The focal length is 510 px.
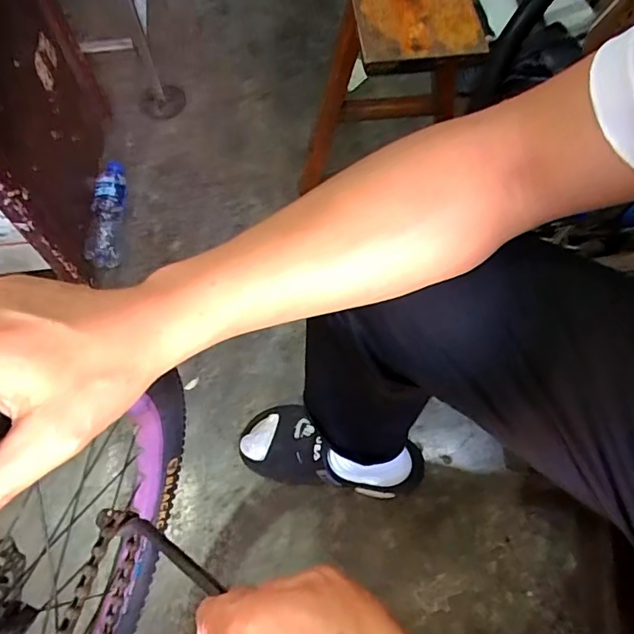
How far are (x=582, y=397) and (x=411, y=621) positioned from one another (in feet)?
1.618

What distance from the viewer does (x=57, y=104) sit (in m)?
0.894

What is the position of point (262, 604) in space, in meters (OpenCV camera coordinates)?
(-0.027, 0.142, 0.250)

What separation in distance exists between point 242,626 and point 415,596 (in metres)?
0.557

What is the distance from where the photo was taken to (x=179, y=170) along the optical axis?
3.586ft

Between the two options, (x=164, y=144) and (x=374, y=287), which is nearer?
(x=374, y=287)

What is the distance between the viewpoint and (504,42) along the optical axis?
1.091 metres

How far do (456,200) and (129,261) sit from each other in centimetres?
79.7

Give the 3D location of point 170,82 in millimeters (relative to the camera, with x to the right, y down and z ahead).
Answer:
(-337, -542, 1168)

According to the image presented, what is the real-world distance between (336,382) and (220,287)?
1.373ft

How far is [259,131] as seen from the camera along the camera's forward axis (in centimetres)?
112.0

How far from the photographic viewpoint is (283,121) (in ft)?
3.767

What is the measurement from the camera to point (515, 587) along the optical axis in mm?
719

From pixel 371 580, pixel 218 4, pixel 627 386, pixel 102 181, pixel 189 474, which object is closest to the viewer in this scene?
pixel 627 386

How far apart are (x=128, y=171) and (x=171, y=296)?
2.986 ft

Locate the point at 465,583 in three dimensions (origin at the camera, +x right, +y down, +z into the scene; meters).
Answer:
(0.211, 0.379, 0.719)

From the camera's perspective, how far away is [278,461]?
765 mm

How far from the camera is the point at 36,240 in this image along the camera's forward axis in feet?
2.465

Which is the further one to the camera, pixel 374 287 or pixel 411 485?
pixel 411 485

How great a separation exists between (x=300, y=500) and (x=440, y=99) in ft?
2.334

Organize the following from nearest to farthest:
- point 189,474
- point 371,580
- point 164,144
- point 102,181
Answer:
point 371,580, point 189,474, point 102,181, point 164,144

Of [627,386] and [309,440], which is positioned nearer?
[627,386]

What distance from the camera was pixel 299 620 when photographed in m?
0.239
